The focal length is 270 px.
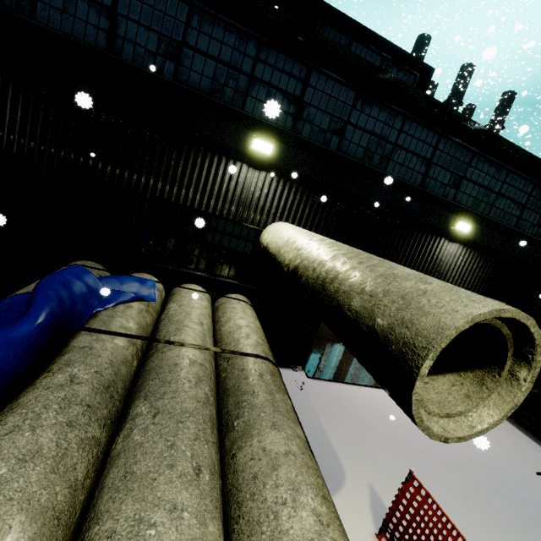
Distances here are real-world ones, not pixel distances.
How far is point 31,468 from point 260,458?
5.75ft

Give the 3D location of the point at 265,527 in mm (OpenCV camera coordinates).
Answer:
(-42, 1953, 2053)

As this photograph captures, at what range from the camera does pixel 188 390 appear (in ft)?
9.93

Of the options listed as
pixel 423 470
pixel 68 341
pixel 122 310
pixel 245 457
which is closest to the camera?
pixel 245 457

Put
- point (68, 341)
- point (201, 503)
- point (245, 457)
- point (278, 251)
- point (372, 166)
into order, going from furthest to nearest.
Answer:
1. point (372, 166)
2. point (278, 251)
3. point (68, 341)
4. point (245, 457)
5. point (201, 503)

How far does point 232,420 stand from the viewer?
313 centimetres

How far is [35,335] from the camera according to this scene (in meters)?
2.42

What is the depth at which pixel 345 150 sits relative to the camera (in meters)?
6.69

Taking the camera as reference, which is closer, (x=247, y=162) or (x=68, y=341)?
(x=68, y=341)

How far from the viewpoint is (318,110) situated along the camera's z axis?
630cm

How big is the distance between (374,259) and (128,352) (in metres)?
3.29

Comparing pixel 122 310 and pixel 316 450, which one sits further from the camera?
pixel 316 450

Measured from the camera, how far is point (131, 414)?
2.74m

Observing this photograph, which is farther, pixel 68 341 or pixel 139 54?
pixel 139 54

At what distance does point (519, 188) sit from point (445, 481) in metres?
8.31

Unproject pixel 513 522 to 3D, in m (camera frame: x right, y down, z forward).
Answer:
(4.51, 4.69, 5.02)

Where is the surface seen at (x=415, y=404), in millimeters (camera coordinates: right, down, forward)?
(946, 875, 1766)

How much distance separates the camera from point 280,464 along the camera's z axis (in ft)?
8.19

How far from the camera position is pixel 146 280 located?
5.17 meters

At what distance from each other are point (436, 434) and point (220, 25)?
736 cm

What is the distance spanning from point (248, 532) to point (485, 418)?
200 centimetres

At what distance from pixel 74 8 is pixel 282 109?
4159 millimetres

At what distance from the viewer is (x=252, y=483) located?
239 cm
